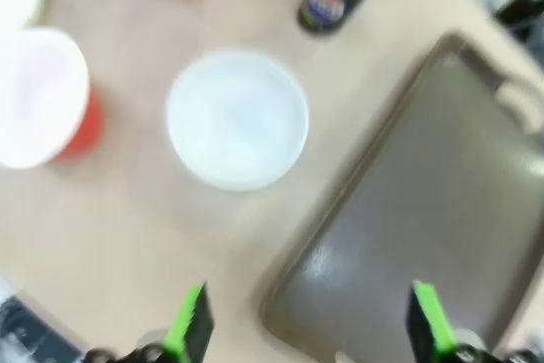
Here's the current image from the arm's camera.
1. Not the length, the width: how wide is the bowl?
Roughly 13.4 cm.
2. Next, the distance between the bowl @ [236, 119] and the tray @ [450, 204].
Roughly 24.4 cm.
